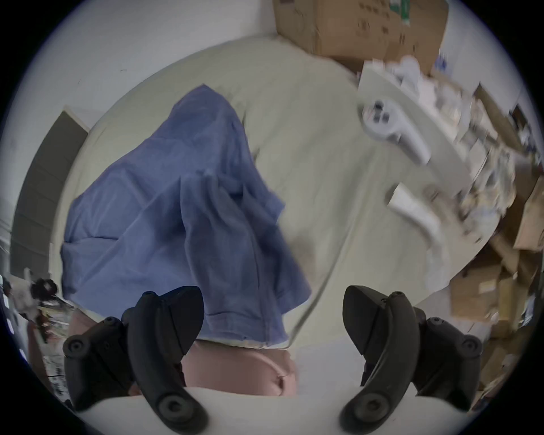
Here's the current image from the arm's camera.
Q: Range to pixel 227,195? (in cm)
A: ~21.4 centimetres.
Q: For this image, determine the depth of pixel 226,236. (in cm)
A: ~19.4 centimetres.
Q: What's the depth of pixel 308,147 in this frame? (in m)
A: ~0.210 metres.
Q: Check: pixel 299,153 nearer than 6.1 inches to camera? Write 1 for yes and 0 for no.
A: 0
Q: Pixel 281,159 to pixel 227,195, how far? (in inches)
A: ~3.5 inches.
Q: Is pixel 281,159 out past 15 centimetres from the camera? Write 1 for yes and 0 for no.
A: 1
